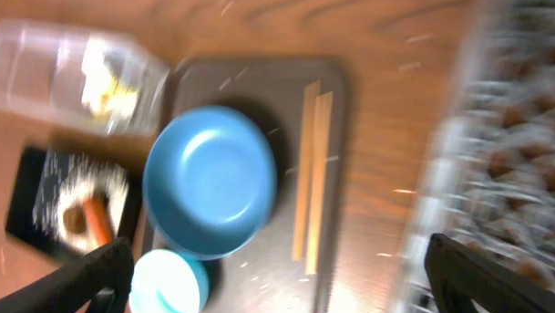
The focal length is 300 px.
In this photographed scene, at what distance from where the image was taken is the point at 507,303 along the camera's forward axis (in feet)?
0.21

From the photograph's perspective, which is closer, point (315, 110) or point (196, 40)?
point (315, 110)

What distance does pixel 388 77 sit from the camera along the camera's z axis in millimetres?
384

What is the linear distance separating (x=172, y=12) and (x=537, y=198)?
1.913 feet

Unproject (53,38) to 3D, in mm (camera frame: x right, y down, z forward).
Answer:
(-456, -240, 592)

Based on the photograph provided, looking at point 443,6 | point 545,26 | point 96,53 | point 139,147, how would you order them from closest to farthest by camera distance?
point 545,26 → point 443,6 → point 96,53 → point 139,147

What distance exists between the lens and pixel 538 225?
1.008 ft

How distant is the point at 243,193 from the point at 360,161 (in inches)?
6.79

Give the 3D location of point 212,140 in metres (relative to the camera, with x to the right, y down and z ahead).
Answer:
(-0.099, -0.025, 0.453)

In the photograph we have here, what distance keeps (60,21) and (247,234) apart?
606 millimetres

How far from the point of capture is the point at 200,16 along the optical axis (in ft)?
1.61

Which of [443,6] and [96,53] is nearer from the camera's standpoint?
[443,6]

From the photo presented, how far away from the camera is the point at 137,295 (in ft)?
1.51

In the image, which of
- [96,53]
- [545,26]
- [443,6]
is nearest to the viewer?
[545,26]

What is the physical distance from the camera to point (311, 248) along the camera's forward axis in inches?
15.74

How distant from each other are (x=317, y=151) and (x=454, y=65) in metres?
0.20

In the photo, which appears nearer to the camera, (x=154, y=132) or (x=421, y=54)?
(x=421, y=54)

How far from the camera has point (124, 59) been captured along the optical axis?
41.2cm

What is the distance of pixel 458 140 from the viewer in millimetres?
343

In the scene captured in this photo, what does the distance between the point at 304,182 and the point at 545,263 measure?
271 mm

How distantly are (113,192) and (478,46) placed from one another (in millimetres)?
589

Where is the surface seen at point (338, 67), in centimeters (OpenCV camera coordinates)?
(8.4, -12.2, 40.6)

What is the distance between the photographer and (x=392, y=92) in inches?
15.00
